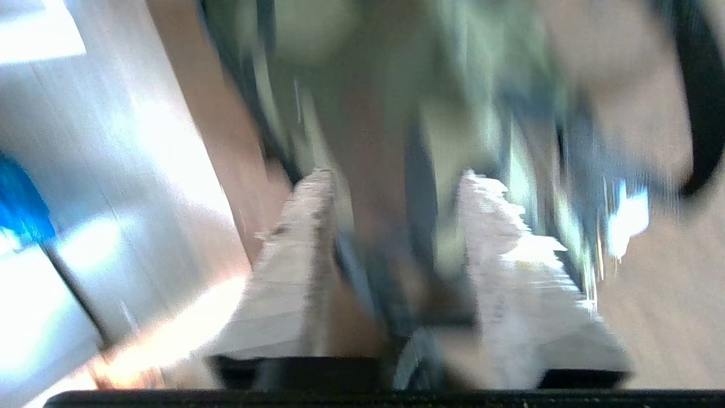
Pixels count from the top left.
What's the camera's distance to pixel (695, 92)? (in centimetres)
Approximately 25.8 cm.
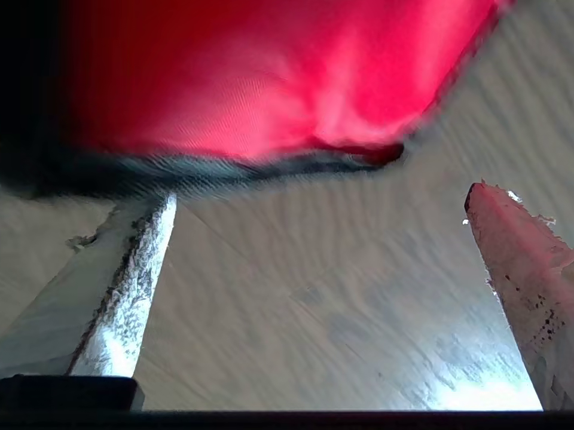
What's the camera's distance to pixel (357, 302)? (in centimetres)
Approximately 24.7 cm.
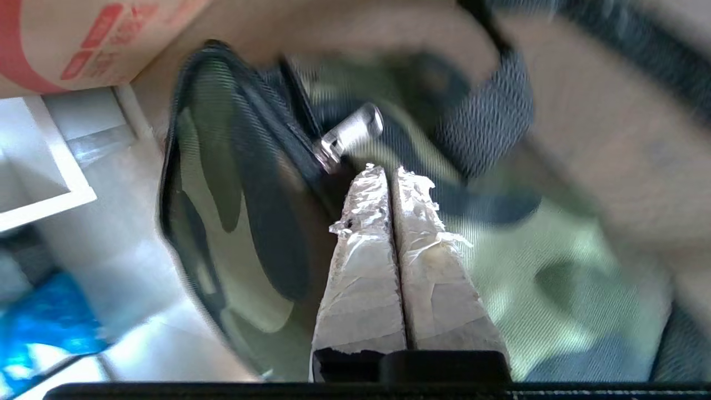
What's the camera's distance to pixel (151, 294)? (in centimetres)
Approximately 90.3 cm.
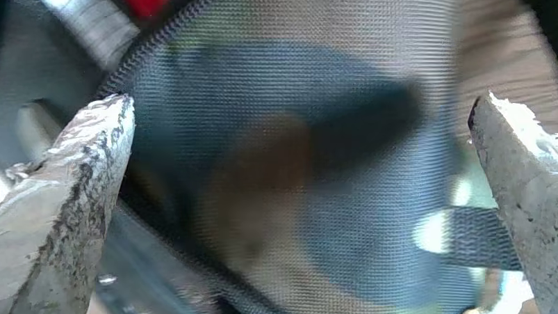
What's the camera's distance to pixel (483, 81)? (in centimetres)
Approximately 25.5 cm.
